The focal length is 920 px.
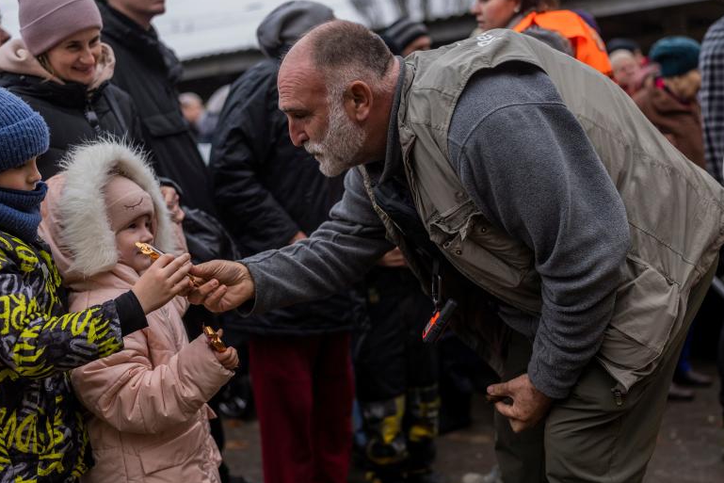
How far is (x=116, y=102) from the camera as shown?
331 centimetres

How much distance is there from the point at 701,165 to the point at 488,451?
2029mm

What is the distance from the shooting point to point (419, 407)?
13.9 feet

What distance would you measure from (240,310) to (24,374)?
0.67 meters

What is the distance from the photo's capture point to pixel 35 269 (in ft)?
7.54

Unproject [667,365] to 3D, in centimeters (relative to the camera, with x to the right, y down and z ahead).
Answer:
(82, 33, 249)

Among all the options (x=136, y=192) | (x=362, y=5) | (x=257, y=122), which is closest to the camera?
(x=136, y=192)

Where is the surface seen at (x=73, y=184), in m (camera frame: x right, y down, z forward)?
(-0.79, -0.16, 2.49)

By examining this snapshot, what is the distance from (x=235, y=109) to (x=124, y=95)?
1.57ft

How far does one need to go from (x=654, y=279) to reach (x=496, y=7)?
2172 millimetres

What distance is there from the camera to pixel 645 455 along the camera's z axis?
2.48 metres

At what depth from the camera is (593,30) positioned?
4.06m

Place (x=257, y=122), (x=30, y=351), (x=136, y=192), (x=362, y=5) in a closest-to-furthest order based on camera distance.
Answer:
(x=30, y=351), (x=136, y=192), (x=257, y=122), (x=362, y=5)

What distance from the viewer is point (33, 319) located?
2.19 metres

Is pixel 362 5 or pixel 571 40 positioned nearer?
pixel 571 40

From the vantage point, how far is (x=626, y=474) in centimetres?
241

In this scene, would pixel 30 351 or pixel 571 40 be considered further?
pixel 571 40

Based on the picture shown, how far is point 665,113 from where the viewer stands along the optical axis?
17.5 feet

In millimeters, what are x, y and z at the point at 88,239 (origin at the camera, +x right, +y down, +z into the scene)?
(-732, -5, 2441)

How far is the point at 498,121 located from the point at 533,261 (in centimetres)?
40

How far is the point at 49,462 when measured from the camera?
2.36 meters

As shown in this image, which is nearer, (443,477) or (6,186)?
(6,186)

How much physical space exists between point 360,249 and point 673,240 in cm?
91
